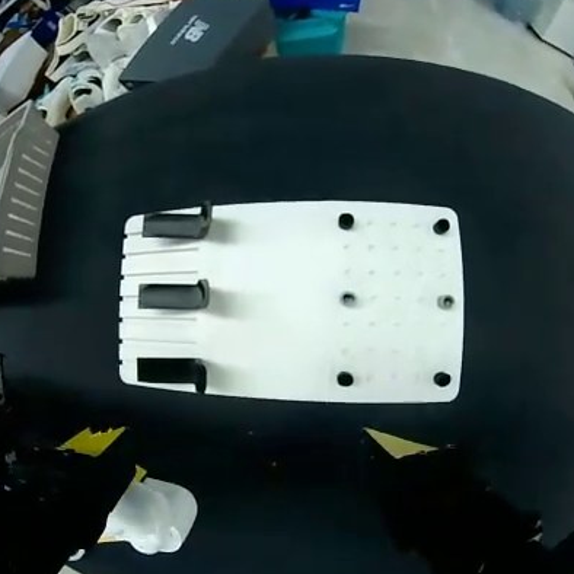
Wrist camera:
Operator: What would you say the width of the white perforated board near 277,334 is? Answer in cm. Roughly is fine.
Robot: 16 cm
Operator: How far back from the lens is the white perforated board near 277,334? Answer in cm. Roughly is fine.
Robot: 24 cm
